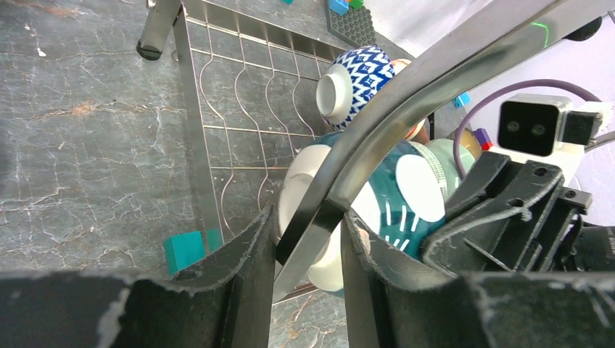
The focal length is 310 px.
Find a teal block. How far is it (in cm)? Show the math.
Position in the image: (184, 248)
Edges: (166, 257), (204, 248)
Apparent size = √((204 - 166)² + (257 - 248)²) = 39 px
Actual size ≈ 3.2 cm
Depth = focal length × actual size / apparent size = 310 × 3.2 / 39 = 25.4 cm
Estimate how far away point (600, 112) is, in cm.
21.7
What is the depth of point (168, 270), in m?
0.27
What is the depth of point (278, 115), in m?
0.41
